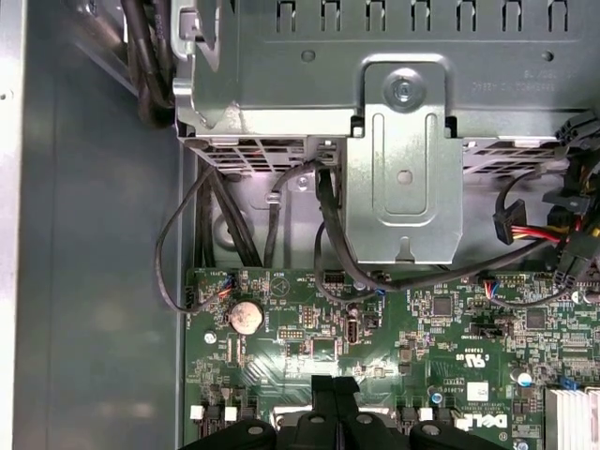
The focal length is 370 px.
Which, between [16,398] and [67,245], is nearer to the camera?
[16,398]

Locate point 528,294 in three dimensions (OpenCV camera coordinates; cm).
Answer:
(14.3, 4.1, 23.0)

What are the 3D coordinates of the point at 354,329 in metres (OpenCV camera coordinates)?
(0.033, 0.059, 0.220)

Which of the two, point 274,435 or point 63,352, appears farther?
point 63,352

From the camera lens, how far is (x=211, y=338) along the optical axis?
234 millimetres

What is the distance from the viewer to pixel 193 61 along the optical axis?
0.097m

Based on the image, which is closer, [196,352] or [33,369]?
[33,369]

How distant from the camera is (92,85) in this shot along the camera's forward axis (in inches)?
5.43

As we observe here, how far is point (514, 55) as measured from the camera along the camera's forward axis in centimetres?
15.4

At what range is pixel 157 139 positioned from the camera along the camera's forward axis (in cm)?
19.8

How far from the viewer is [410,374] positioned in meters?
0.231

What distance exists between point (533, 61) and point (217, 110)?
0.133m

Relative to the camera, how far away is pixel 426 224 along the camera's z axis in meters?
0.152

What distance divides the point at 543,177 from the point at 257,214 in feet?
0.632

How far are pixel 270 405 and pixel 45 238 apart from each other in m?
0.173

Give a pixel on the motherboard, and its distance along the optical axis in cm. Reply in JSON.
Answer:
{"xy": [394, 356], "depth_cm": 23.2}

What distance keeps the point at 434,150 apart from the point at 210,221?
0.156 meters

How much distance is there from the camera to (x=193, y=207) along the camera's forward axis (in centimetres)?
25.0
